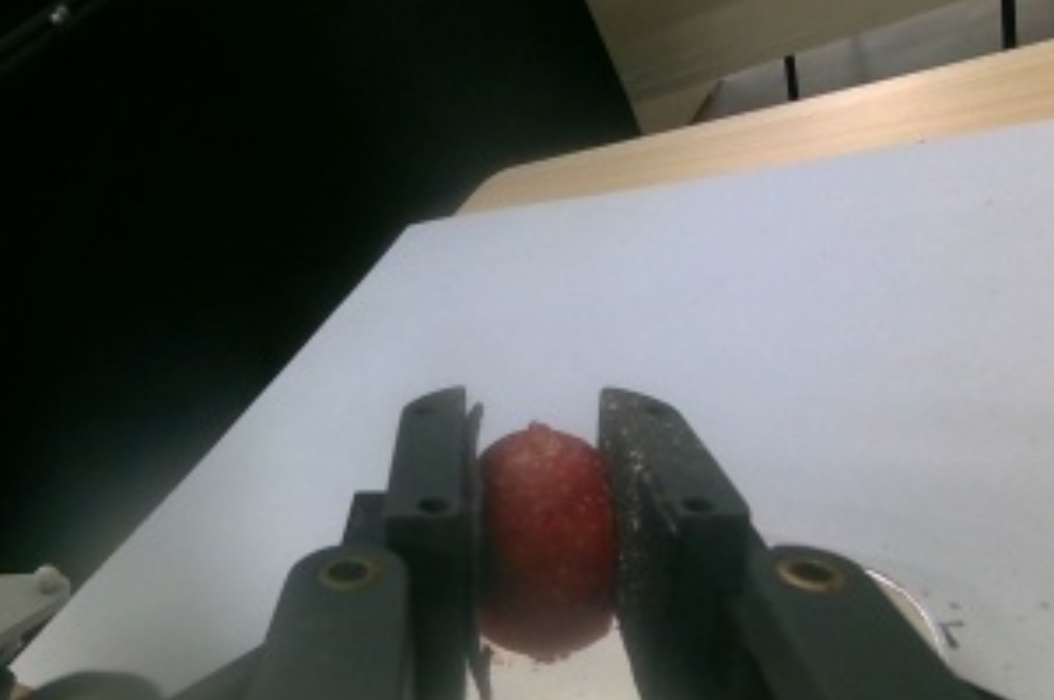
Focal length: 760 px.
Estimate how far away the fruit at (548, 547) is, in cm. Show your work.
Actual size ≈ 3.0 cm
Endpoints: (548, 428), (548, 659)
Size in the image = 659 - 428 = 231 px
Distance from the camera = focal length × actual size / size in the image = 760 × 3.0 / 231 = 9.9 cm
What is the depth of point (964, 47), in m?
1.437
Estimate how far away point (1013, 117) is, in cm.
33.5
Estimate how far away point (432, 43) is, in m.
1.171
